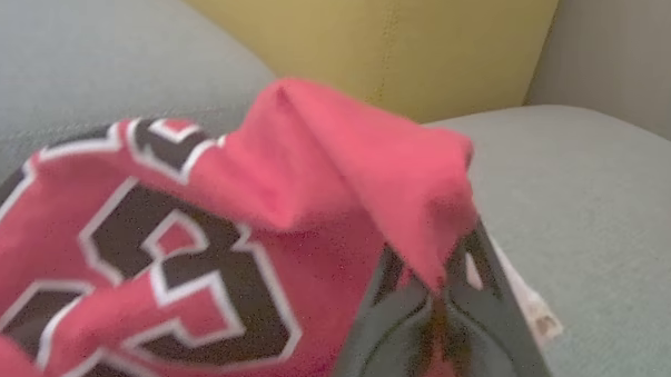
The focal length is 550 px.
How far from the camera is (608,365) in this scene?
0.790 ft

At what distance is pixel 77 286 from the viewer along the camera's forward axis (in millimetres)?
161

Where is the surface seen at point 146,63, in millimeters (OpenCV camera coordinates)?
(-172, -116, 538)

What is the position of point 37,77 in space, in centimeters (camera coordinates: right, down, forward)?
(-23.9, -9.1, 48.3)

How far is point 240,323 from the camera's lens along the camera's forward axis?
0.139 meters

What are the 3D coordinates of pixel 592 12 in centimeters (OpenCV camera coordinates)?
(32.9, -22.8, 65.0)

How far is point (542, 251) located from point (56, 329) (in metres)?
0.250

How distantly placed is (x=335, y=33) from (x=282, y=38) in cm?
9.9

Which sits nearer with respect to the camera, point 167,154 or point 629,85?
point 167,154

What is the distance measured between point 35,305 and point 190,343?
5.0 centimetres

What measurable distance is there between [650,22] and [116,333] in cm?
66.4

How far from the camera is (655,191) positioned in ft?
1.329

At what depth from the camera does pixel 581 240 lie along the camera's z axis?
32.7 centimetres

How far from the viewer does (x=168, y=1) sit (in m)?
0.716

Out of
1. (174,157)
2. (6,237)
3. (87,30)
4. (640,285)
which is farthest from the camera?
(87,30)

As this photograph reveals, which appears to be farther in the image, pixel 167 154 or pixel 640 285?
pixel 640 285

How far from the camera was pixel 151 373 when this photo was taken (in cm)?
15.3

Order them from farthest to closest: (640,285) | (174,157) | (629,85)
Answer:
(629,85), (640,285), (174,157)

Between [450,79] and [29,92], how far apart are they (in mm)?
394

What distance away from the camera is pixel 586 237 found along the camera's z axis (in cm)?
33.3

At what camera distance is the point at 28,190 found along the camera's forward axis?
0.156m

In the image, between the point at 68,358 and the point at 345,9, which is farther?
the point at 345,9

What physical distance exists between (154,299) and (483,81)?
57.1cm
